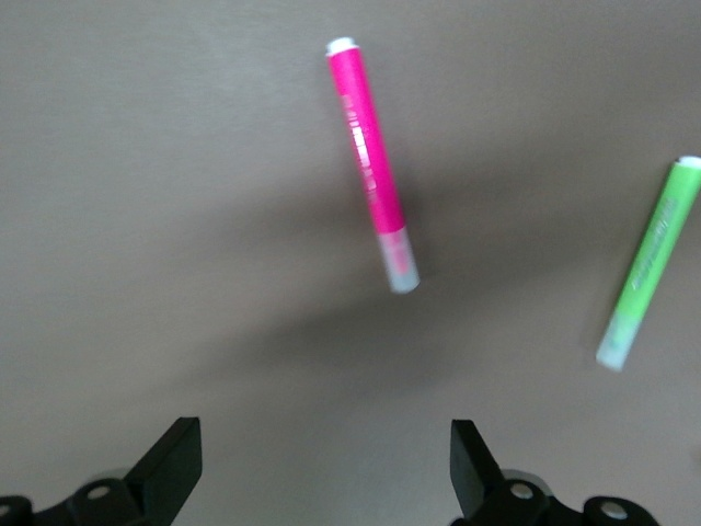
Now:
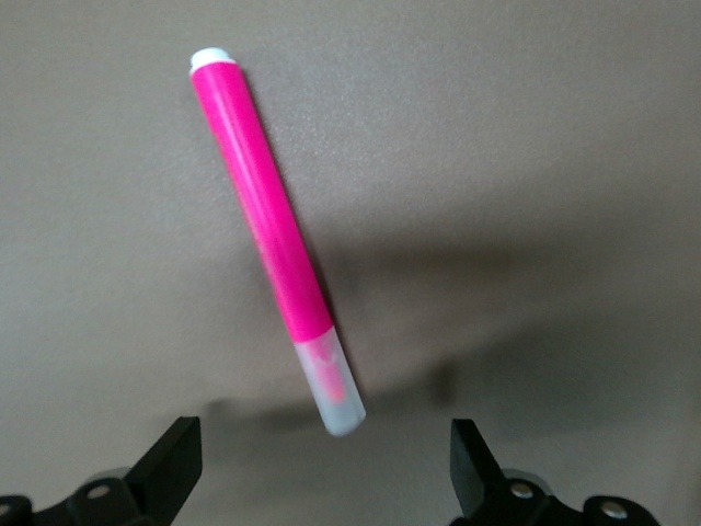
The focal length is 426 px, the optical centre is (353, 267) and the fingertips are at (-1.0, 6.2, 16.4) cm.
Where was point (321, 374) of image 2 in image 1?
[394, 255]
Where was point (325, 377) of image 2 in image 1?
[396, 257]
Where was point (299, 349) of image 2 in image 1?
[382, 237]
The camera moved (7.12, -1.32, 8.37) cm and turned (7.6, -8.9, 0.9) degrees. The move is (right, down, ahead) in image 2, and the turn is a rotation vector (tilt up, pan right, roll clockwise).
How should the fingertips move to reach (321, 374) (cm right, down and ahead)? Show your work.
In image 1: (394, 255)
Lens distortion: small
Without the rotation = (394, 255) rotated by (-7.6, 8.9, -0.9) degrees = (463, 311)
Disparity in x = 463 - 321 = 142 px
Pixels from centre = 463 - 353 = 110 px
Depth = (focal length * move right - pixels from centre * move ahead) / disparity = (426 * 7.12 - 110 * 8.37) / 142 = (3033.12 - 920.7) / 142 = 2112.42 / 142 = 14.9 cm
Right of the camera = (x - centre x) * depth / focal length = (321 - 353) * 14.9 / 426 = -1.1 cm
Down from the camera = (y - centre y) * depth / focal length = (374 - 267) * 14.9 / 426 = 3.7 cm
From the fingertips = (right, down, depth) - fingertips = (-1.1, 3.7, 14.9) - (-1.0, 6.2, 16.4) = (-0.1, -2.5, -1.5) cm
Would closing now pinch that exact spot? no
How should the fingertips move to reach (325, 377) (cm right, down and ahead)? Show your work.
In image 1: (396, 257)
Lens distortion: small
Without the rotation = (396, 257) rotated by (-7.6, 8.9, -0.9) degrees = (465, 313)
Disparity in x = 465 - 325 = 140 px
Pixels from centre = 465 - 353 = 112 px
Depth = (focal length * move right - pixels from centre * move ahead) / disparity = (426 * 7.12 - 112 * 8.37) / 140 = (3033.12 - 937.44) / 140 = 2095.68 / 140 = 15.0 cm
Right of the camera = (x - centre x) * depth / focal length = (325 - 353) * 15.0 / 426 = -1.0 cm
Down from the camera = (y - centre y) * depth / focal length = (377 - 267) * 15.0 / 426 = 3.9 cm
From the fingertips = (right, down, depth) - fingertips = (-1.0, 3.9, 15.0) - (-1.0, 6.2, 16.4) = (0.0, -2.3, -1.4) cm
Would closing now pinch that exact spot? no
